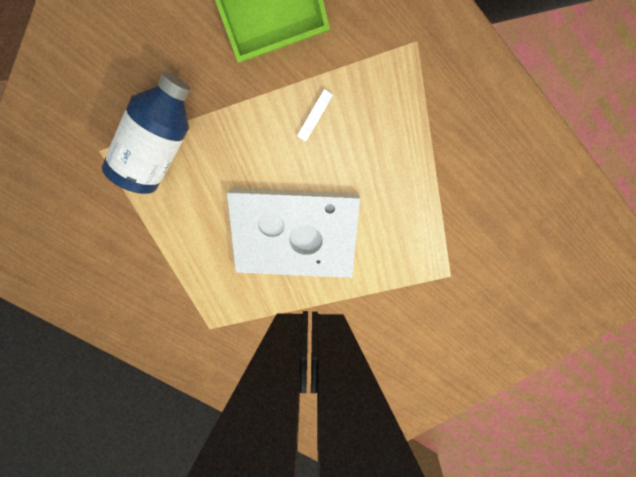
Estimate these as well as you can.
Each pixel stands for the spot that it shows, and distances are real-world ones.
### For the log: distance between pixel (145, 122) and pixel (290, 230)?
approximately 21 centimeters

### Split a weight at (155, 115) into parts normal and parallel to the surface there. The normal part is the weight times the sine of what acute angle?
approximately 54°

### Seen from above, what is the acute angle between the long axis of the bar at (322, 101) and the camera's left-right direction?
approximately 58°

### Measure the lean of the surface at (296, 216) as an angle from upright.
approximately 90°

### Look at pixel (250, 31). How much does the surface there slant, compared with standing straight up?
approximately 90°

